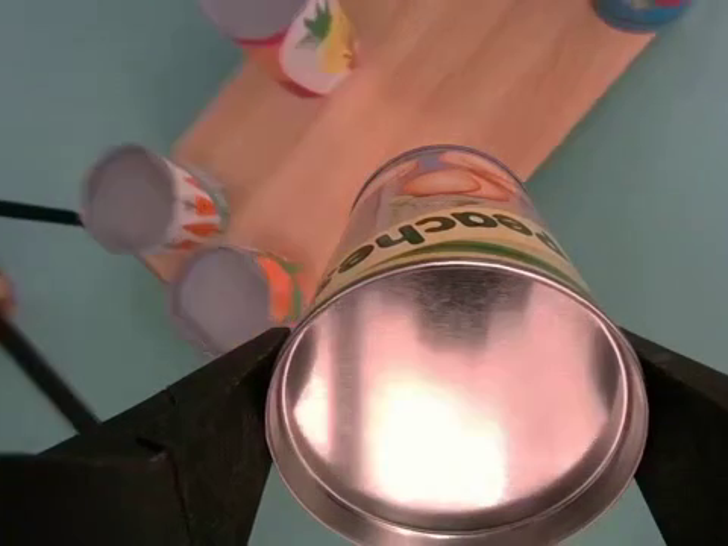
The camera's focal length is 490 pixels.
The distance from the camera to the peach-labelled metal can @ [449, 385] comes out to 90 mm.
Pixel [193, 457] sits 67 mm from the camera.
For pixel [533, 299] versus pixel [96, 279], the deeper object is pixel [96, 279].
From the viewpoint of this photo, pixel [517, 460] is 93 mm away.
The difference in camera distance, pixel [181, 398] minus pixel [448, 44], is -245 mm.
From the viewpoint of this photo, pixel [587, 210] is 334 mm away.
